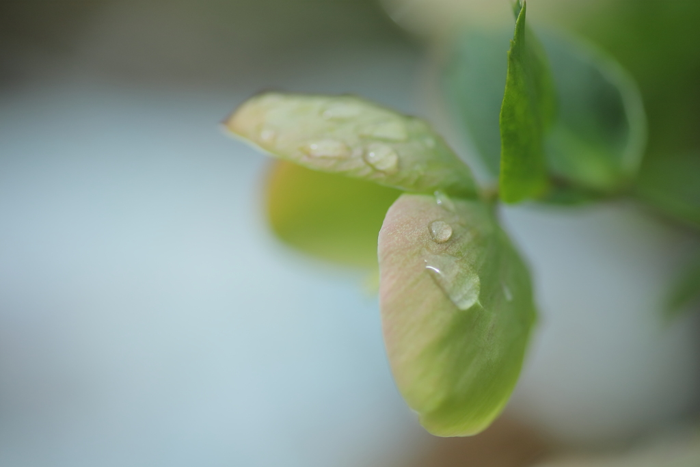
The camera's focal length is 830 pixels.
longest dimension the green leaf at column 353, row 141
0.021 metres
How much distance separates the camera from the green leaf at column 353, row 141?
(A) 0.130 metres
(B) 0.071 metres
B
